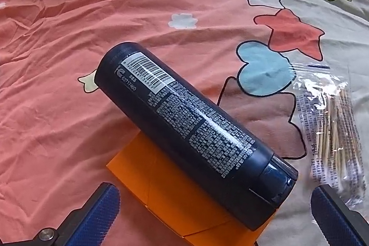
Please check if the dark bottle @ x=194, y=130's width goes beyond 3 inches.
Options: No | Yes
No
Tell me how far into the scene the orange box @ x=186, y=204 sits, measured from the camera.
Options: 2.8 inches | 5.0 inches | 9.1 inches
5.0 inches
